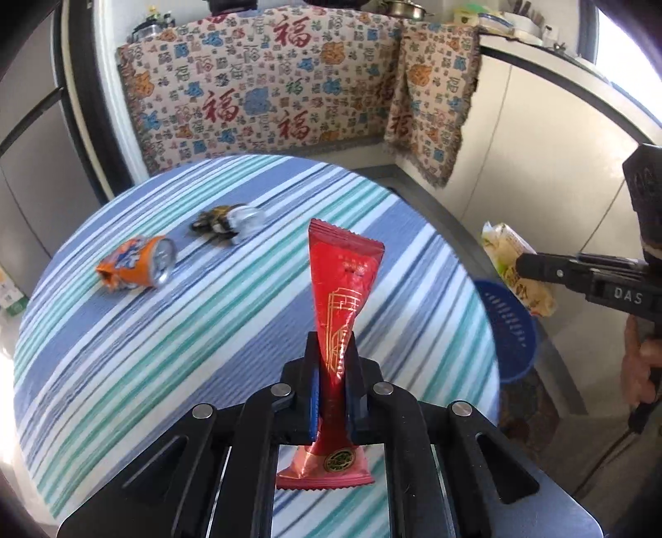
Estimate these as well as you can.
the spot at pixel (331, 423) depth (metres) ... 0.078
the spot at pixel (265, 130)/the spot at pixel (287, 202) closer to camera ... spot at pixel (287, 202)
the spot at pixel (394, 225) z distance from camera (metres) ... 0.293
